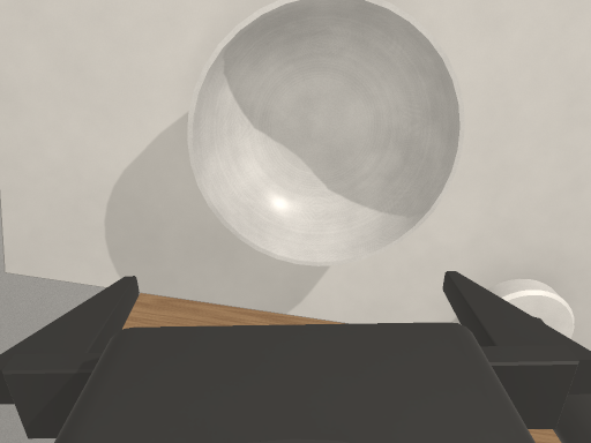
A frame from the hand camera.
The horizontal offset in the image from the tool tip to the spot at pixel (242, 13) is 0.029 m to the left.
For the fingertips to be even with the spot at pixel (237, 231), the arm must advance 0.136 m.
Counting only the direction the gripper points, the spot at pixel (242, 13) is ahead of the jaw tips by 0.193 m.
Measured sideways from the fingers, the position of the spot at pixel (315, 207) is 0.019 m to the right.
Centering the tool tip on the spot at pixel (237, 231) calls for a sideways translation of 0.034 m to the left.
